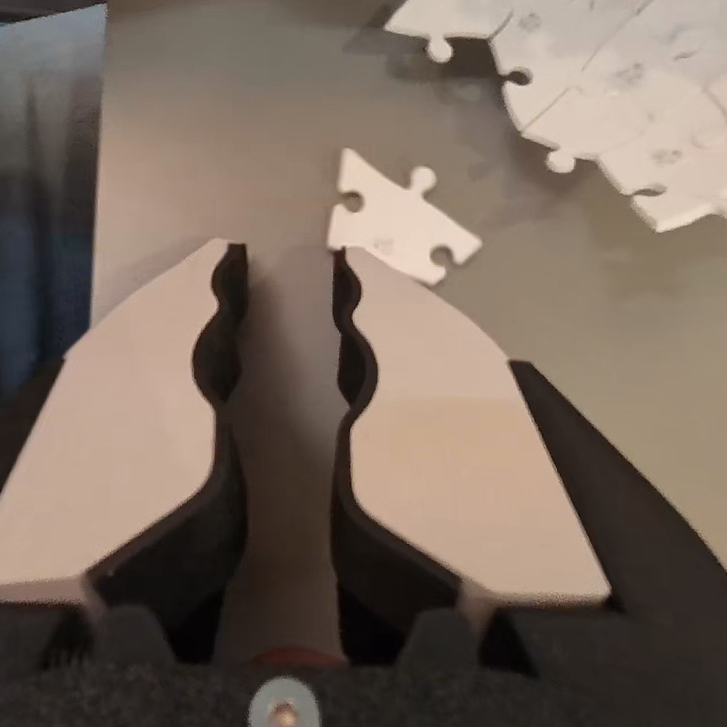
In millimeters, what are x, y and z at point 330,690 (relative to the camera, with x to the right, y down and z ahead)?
(-4, 27, 54)

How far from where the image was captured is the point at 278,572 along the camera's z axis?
142mm

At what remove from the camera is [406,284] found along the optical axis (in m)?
0.113

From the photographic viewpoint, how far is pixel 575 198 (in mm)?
160

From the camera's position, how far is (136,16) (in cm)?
14.3

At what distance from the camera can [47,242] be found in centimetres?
22.7

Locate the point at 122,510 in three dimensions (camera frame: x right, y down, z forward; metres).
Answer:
(-0.029, 0.017, 0.069)

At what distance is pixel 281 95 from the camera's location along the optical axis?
14.8 centimetres

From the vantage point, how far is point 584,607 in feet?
0.223

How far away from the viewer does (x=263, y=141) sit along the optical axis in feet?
0.483

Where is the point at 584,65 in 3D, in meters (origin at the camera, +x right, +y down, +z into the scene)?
(0.049, -0.070, 0.139)

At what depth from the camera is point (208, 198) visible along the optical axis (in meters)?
0.144
